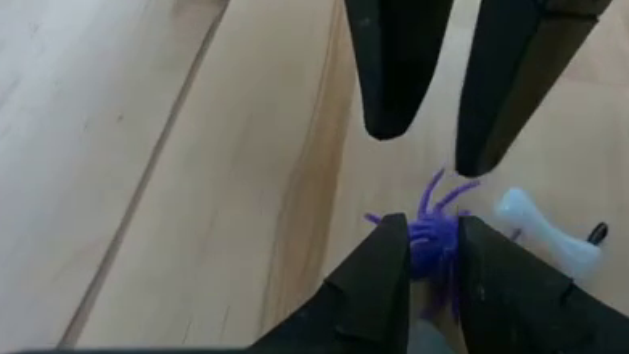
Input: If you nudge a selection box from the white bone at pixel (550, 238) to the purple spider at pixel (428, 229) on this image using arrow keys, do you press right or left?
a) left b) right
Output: a)
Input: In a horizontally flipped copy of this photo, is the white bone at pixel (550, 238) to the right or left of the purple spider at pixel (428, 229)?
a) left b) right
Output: a)
